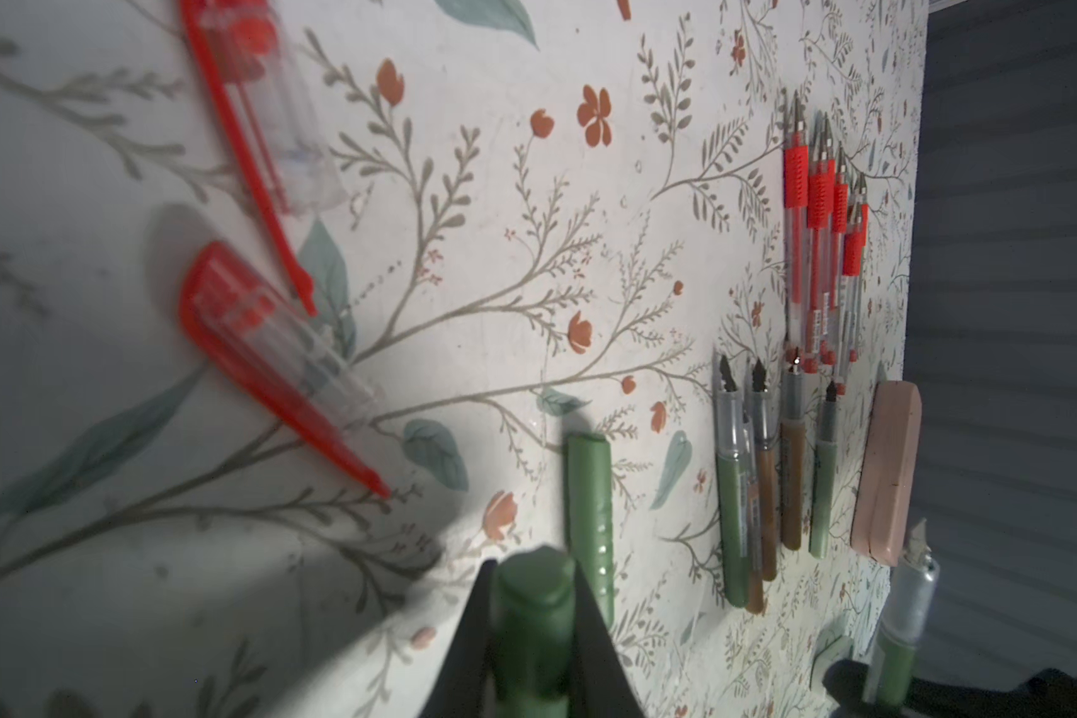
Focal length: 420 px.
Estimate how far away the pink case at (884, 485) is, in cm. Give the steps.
True span ≈ 16.4 cm
Endpoints: (874, 559), (900, 381)
Apparent span = sqrt((900 - 874)^2 + (559 - 381)^2) = 180 px
Depth = focal length * true span / apparent span = 420 * 16.4 / 180 = 38.3 cm
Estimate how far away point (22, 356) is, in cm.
5.5
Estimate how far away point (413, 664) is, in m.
0.097
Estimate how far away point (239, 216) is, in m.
0.069
